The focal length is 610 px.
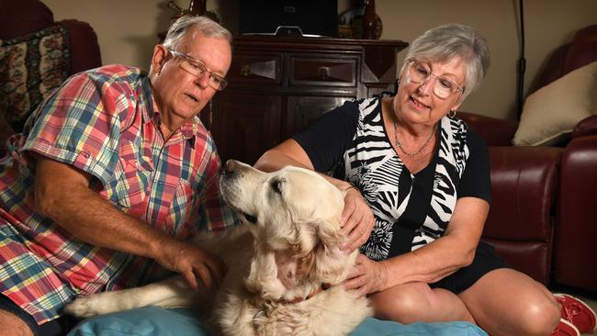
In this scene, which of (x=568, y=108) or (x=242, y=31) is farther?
(x=242, y=31)

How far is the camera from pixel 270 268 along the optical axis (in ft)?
4.70

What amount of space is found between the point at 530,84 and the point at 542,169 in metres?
1.71

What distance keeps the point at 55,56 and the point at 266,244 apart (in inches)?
72.0

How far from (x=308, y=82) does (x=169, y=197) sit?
6.41ft

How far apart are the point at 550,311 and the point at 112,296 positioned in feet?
4.10

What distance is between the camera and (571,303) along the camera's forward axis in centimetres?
223

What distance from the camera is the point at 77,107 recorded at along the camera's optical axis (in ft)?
4.89

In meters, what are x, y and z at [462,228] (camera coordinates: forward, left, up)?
(1.84, -0.49, -0.18)

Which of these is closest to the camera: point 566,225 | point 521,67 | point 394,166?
point 394,166

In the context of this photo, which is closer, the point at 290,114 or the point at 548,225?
the point at 548,225

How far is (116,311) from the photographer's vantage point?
151cm

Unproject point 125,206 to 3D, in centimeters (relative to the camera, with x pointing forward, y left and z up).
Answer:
(163, 46, -10)

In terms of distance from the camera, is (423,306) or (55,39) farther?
(55,39)

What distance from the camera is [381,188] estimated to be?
1.82 m

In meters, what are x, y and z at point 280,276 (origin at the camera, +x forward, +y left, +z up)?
(1.44, 0.04, -0.26)

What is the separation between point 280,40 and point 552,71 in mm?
1685

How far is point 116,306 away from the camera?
1535 mm

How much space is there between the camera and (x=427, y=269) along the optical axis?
1.75 m

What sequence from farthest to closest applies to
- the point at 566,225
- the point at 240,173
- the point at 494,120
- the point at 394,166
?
the point at 494,120 > the point at 566,225 > the point at 394,166 > the point at 240,173

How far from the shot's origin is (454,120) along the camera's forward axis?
6.74 ft

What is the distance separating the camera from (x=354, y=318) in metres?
1.52

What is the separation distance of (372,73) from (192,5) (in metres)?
1.16
